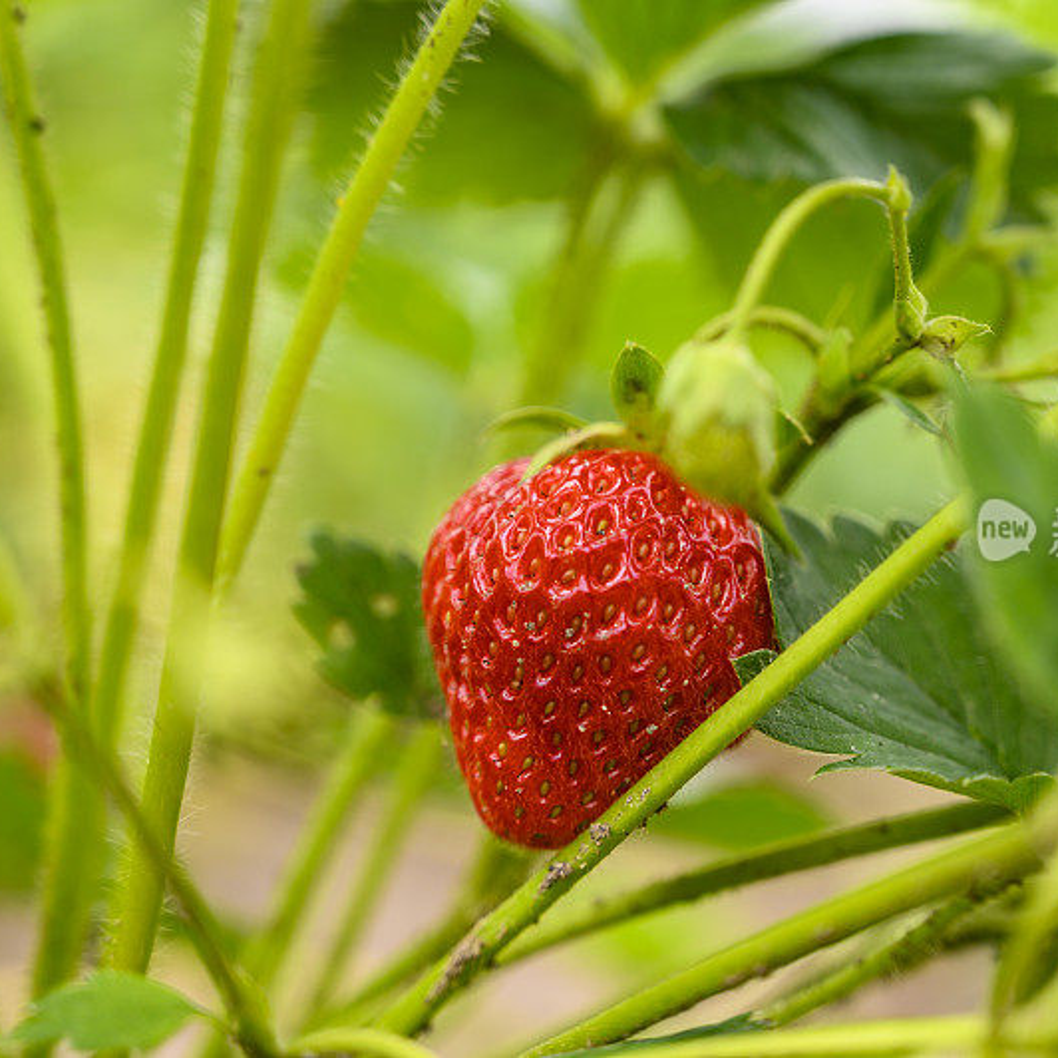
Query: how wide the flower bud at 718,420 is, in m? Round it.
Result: 0.01 m
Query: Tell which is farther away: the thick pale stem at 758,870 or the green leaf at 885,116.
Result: The green leaf
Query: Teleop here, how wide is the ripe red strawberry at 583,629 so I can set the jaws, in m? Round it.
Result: 0.03 m
